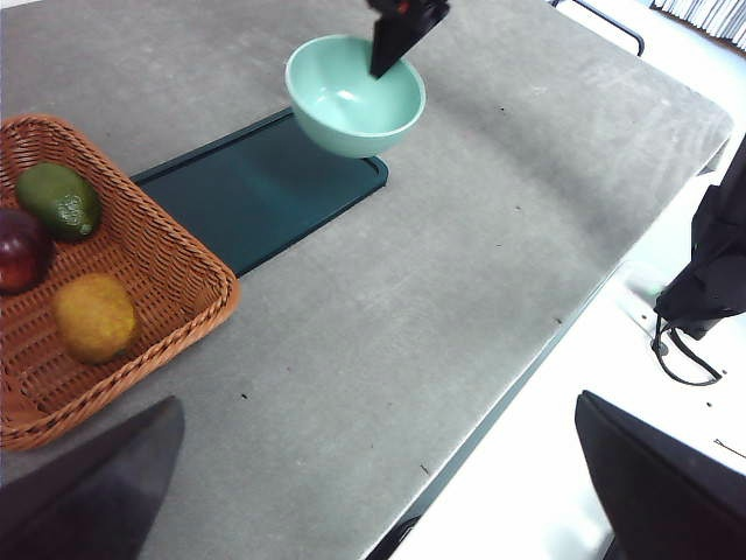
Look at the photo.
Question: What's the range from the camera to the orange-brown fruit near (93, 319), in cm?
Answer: Around 39.4cm.

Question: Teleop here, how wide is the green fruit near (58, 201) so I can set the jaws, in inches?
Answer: Around 2.0in across.

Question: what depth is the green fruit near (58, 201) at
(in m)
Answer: It's 0.447m away.

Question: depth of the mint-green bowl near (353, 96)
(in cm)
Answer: About 56.4cm.

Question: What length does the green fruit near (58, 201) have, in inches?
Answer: About 3.0in.

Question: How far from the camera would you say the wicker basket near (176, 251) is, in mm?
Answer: Maybe 446mm.

